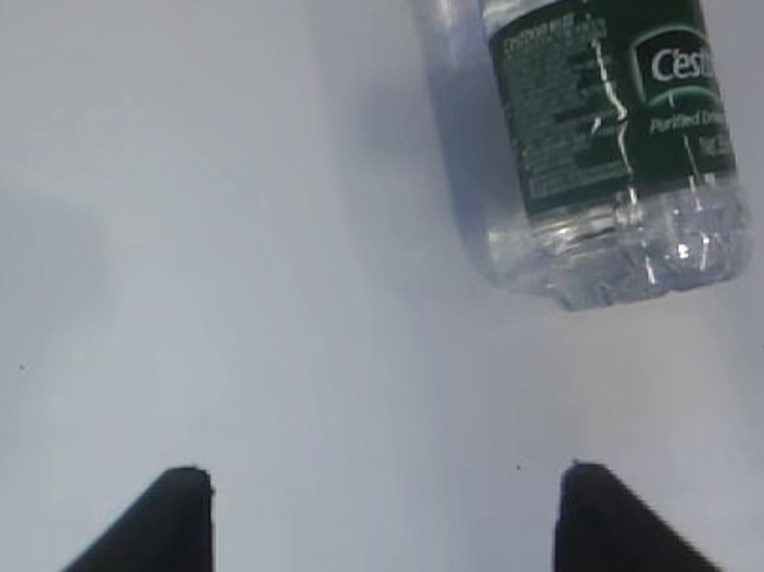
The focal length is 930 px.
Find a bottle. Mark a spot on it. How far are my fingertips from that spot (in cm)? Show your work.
Where the fingertips would meet: pixel (383, 533), depth ≈ 12.0 cm
Bottle: pixel (637, 214), depth ≈ 24.6 cm
Forward = object depth − fingertip depth = 24.6 − 12.0 = 12.6 cm
Right of the fingertips ≈ 6.9 cm
Down from the fingertips ≈ -5.1 cm
Total distance = √(forward² + right² + down²) = √(12.6² + 6.9² + (-5.1)²) = 15.2 cm
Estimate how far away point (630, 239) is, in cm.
24.8
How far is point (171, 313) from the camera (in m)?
0.291
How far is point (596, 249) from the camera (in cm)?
25.2
